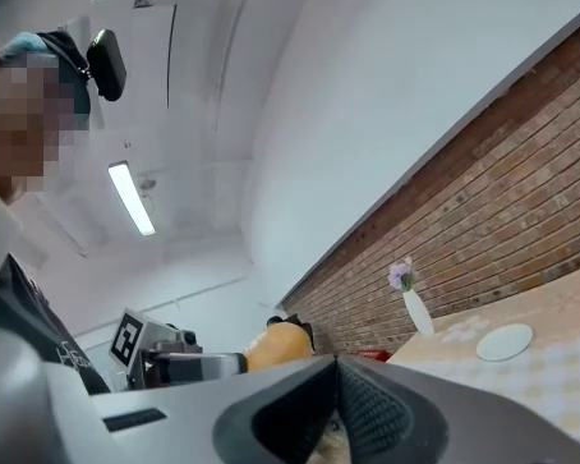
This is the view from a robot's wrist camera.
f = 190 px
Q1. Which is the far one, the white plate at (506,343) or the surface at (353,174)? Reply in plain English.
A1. the surface at (353,174)

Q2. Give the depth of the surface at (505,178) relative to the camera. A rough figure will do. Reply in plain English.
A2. About 0.48 metres from the camera.

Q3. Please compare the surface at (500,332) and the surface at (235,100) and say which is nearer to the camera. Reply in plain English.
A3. The closer one is the surface at (500,332).

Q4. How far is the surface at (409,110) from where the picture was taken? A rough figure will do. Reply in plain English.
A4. Close to 0.71 metres.

